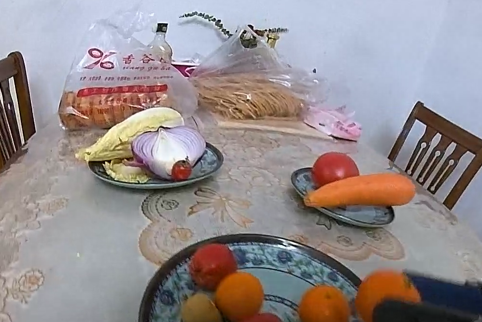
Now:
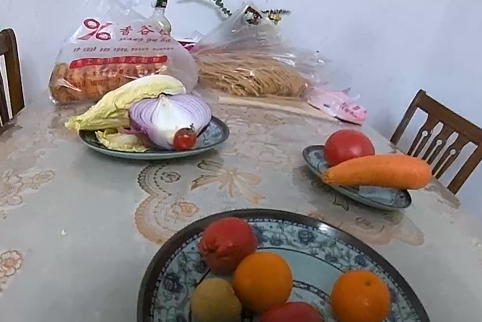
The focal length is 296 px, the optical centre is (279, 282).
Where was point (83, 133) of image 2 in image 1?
[92, 163]
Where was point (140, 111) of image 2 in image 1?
[141, 144]
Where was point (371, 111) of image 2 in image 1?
[368, 126]
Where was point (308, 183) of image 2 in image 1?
[295, 205]
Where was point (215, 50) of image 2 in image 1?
[214, 74]
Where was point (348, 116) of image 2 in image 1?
[343, 134]
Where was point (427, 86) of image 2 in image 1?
[425, 97]
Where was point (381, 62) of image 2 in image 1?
[380, 76]
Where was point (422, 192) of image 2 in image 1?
[411, 207]
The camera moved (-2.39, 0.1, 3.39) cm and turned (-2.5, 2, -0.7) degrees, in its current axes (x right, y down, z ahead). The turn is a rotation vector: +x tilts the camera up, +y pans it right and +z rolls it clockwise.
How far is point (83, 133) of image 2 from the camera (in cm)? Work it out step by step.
Same point in image 1: (92, 163)
Lens distortion: too large to triangulate
Depth ≈ 22.6 cm
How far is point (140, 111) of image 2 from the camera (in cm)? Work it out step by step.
Same point in image 1: (141, 144)
Lens distortion: too large to triangulate
Depth ≈ 22.8 cm
